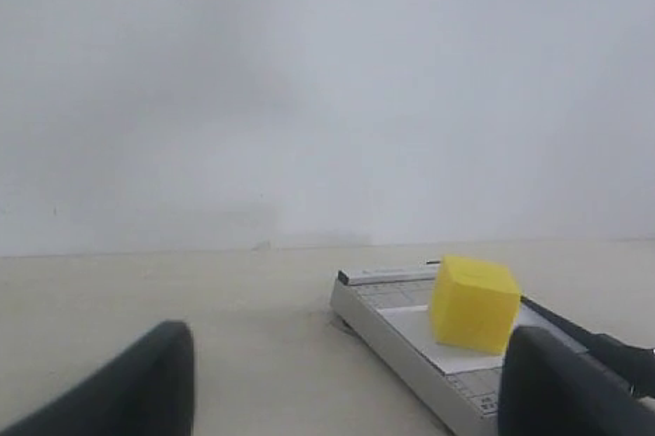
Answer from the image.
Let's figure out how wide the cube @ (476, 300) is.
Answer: about 73 mm
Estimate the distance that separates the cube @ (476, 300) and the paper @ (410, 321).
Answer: about 72 mm
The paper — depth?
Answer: about 624 mm
